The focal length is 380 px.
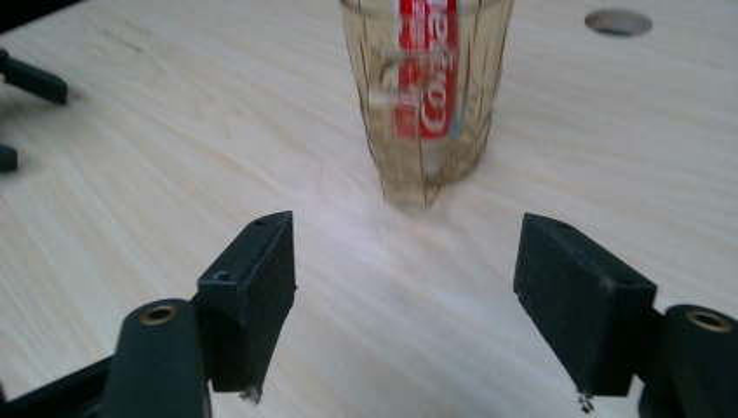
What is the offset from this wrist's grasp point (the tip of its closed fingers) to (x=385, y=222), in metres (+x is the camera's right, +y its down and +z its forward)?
(0.001, 0.001, 0.097)

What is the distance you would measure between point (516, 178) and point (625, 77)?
128mm

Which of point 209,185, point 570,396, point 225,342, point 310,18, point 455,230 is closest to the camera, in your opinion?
point 225,342

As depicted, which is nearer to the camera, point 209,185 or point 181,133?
point 209,185

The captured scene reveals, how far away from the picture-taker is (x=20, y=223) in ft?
0.797

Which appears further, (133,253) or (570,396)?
(133,253)

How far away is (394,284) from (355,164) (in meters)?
0.087

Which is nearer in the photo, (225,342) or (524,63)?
(225,342)

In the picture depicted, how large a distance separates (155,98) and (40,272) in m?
0.164

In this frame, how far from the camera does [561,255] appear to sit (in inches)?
3.18

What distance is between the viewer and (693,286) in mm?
167

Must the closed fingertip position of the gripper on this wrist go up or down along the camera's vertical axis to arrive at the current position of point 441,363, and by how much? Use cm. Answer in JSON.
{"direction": "down", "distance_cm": 5.9}

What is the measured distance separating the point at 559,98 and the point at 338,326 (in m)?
0.209

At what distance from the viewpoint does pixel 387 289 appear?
0.184m

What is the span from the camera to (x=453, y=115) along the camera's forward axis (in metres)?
0.184

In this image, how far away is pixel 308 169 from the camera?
24.1cm

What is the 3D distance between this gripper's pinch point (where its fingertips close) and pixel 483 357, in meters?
0.084

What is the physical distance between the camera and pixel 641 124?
0.232 metres

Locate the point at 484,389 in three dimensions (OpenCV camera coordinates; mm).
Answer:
(47, 73, 153)

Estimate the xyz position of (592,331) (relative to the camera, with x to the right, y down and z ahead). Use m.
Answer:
(0.042, 0.023, 0.071)

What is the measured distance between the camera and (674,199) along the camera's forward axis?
0.196m

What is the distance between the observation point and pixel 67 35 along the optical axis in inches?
16.40

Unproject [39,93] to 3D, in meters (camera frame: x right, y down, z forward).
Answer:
(-0.274, -0.096, 0.313)

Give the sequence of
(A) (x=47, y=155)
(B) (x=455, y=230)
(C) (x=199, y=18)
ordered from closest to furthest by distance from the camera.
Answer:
1. (B) (x=455, y=230)
2. (A) (x=47, y=155)
3. (C) (x=199, y=18)

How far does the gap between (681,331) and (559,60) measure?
0.274 meters

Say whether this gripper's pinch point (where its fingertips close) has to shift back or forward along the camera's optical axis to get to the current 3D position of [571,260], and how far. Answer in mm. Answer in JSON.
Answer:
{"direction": "back", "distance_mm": 35}

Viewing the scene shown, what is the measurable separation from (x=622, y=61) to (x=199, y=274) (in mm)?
317
